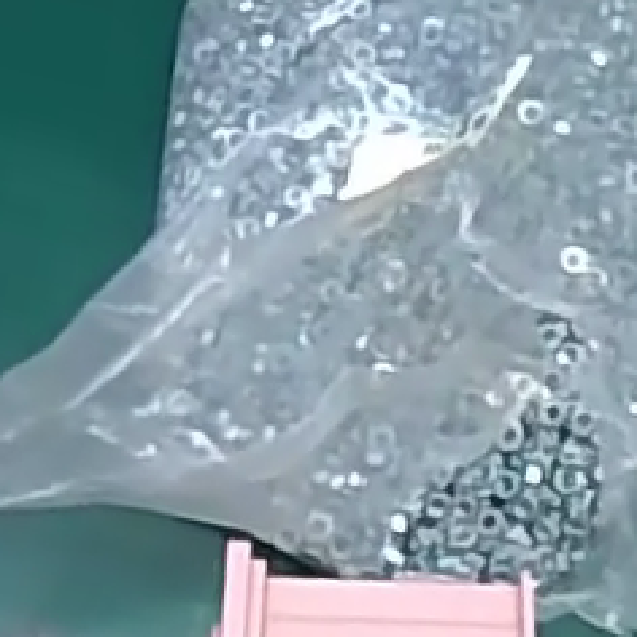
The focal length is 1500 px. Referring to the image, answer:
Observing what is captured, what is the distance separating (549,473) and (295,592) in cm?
11.3

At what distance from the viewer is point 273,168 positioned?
0.385 metres

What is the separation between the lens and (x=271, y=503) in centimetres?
37.4

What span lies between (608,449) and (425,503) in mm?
47

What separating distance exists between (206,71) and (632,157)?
0.121 metres

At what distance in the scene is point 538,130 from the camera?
1.253 ft

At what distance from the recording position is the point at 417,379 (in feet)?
1.231

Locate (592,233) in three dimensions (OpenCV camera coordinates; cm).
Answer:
(6.9, -2.1, 37.6)

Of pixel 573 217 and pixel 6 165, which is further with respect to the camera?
pixel 6 165

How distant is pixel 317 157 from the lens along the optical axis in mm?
384

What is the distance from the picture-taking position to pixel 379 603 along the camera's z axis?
0.277m

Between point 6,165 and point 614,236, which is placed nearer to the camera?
point 614,236

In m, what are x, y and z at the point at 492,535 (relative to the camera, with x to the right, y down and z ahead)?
(0.043, 0.053, 0.372)

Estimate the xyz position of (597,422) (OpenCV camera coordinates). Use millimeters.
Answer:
(69, 25, 369)

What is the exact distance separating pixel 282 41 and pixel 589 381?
0.415 feet

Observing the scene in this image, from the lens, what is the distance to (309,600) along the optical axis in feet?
0.905

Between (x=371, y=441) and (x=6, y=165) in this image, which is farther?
(x=6, y=165)

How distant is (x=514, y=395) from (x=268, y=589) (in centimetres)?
11.7

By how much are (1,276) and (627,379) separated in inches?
11.30

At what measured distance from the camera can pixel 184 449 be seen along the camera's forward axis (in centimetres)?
33.7

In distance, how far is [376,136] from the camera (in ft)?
1.241
